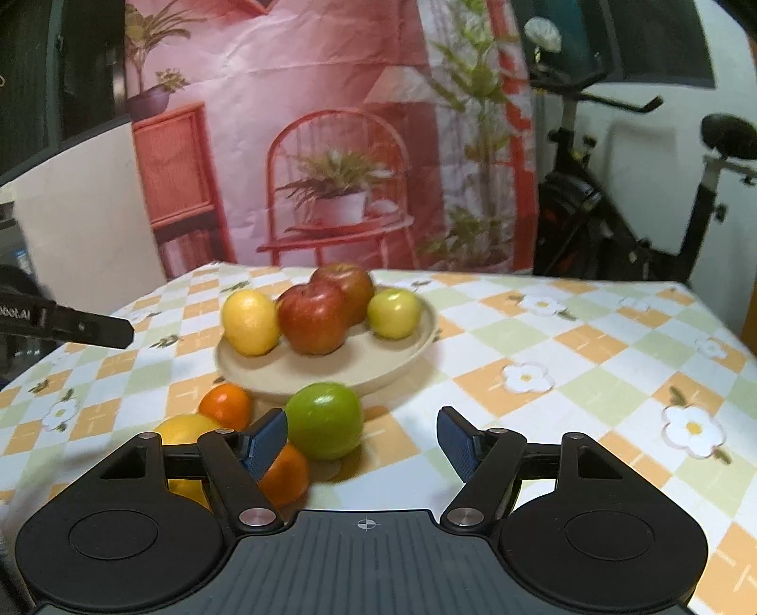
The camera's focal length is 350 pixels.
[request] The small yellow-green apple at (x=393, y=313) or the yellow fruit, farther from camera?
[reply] The small yellow-green apple
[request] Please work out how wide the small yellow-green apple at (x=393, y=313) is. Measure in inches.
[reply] 1.8 inches
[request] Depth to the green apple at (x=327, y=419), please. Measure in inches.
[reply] 7.1 inches
